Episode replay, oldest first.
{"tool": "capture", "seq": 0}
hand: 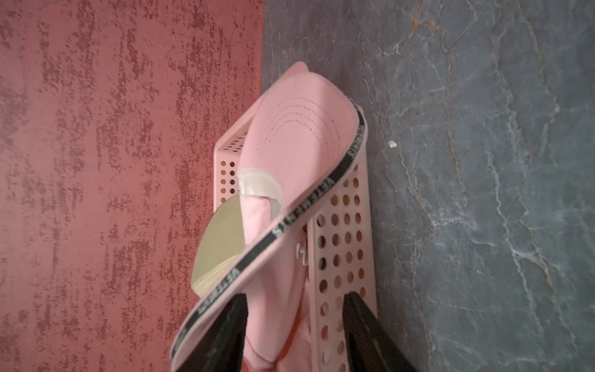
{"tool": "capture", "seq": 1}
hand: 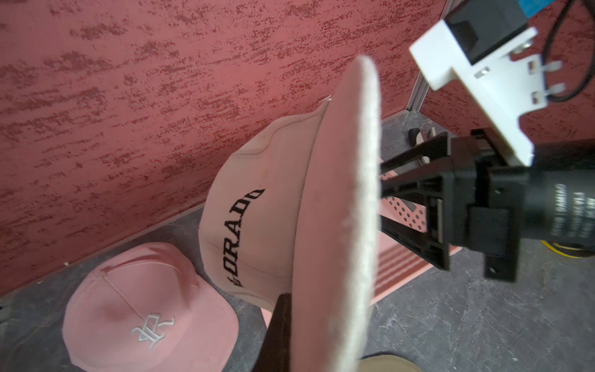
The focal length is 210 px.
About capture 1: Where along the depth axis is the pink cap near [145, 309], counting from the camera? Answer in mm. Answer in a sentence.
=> Relative to the camera, the pink cap near [145, 309] sits at a depth of 295 millimetres.
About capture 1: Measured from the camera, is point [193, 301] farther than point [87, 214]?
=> No
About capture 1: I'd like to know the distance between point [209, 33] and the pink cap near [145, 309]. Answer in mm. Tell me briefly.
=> Straight-line distance, point [209, 33] to the pink cap near [145, 309]: 396 millimetres.
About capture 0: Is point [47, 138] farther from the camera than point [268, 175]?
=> Yes
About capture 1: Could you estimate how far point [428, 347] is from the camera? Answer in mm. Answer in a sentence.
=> The depth of point [428, 347] is 333 millimetres.
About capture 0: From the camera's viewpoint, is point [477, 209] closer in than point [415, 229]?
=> Yes
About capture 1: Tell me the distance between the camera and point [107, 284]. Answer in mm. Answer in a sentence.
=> The distance between the lens and point [107, 284] is 307 millimetres.
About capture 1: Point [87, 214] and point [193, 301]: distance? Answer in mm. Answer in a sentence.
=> The estimated distance from point [193, 301] to point [87, 214] is 278 millimetres.
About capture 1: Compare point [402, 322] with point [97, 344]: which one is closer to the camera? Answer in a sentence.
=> Between point [402, 322] and point [97, 344], the one closer to the camera is point [97, 344].
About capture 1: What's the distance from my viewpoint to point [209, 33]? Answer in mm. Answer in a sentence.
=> Point [209, 33] is at a depth of 329 millimetres.
